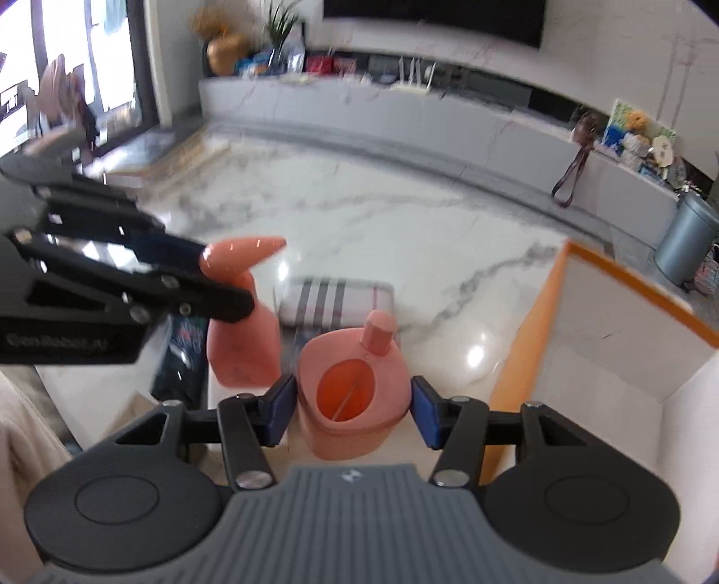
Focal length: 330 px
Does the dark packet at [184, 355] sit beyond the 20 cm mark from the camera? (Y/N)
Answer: Y
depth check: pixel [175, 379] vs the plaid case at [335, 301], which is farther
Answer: The plaid case at [335, 301]
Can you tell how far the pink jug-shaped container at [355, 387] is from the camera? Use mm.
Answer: 127 mm
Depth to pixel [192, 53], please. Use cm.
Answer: 189.5 cm
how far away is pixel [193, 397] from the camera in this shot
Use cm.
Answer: 24.3 cm
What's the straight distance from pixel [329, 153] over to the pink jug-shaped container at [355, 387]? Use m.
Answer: 1.669 m
